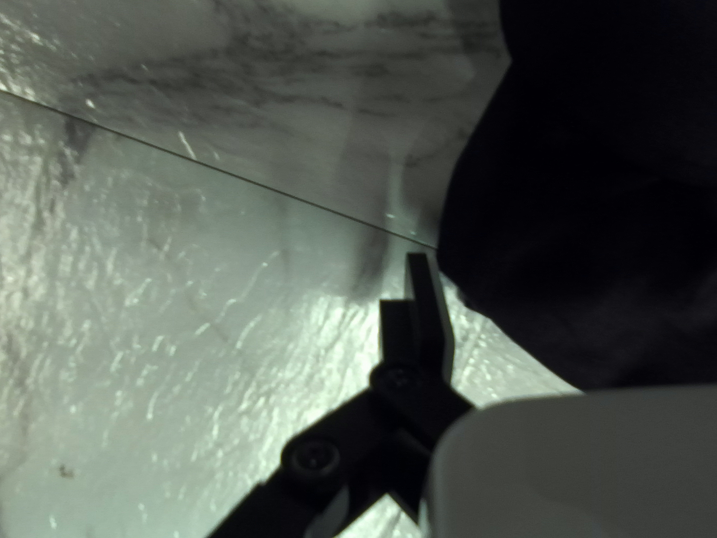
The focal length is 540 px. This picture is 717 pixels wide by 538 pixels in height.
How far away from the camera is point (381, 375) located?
10.3cm

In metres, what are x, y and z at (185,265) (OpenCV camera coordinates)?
(-0.048, -0.001, 0.148)

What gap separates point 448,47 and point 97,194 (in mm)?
102

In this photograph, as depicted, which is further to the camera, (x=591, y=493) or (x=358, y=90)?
(x=358, y=90)

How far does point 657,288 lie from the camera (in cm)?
15.1

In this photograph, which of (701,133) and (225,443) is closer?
(701,133)

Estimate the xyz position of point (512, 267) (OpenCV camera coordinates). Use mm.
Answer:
(45, 0, 156)

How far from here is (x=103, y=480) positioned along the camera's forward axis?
158mm

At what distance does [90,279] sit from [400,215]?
8.7 centimetres

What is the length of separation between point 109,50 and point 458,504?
5.00 inches

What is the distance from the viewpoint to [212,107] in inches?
5.50

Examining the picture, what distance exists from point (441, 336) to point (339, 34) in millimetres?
86

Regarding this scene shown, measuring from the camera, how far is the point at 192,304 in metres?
0.152

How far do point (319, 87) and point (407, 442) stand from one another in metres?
0.096

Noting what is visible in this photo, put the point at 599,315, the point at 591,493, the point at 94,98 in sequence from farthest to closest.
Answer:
the point at 599,315
the point at 94,98
the point at 591,493

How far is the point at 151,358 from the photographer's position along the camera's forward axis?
0.152 meters

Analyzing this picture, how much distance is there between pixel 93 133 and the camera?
13.4 centimetres

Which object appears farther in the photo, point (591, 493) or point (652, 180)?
point (652, 180)

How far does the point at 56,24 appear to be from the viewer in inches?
4.97

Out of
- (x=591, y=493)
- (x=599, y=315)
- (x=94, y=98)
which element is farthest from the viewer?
(x=599, y=315)

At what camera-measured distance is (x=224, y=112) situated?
141 mm

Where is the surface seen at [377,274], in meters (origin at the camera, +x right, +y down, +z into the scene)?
(0.006, 0.002, 0.164)

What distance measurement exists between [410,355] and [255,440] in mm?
78
